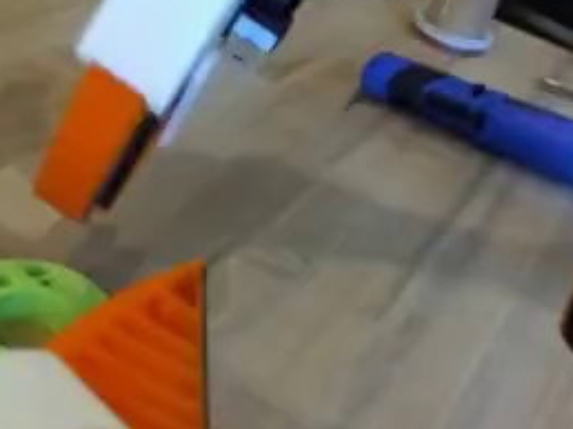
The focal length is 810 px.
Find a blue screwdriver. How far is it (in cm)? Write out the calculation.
Position in the image: (545, 141)
Opposite edges: (495, 152), (517, 98)
Apparent size = sqrt((517 - 495)^2 + (152 - 98)^2) = 58 px
Actual size ≈ 4.3 cm
Depth = focal length * actual size / apparent size = 810 * 4.3 / 58 = 60.1 cm
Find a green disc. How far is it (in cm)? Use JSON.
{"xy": [7, 303], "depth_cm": 37.3}
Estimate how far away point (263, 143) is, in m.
0.571
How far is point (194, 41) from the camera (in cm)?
28.7
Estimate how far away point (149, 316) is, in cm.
14.4
